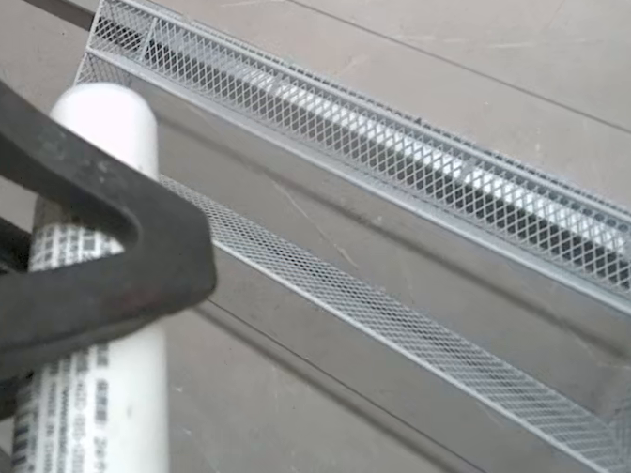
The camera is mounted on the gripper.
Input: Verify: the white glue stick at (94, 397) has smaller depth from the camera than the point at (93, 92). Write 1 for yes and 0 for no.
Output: 1
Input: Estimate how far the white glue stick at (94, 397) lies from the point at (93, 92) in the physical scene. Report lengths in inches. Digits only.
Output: 2.4
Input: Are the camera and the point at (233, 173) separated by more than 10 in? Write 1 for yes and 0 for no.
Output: 1
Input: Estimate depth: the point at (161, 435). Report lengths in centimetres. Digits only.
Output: 9.5
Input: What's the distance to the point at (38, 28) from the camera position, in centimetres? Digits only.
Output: 59.3
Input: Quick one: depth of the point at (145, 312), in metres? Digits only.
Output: 0.093
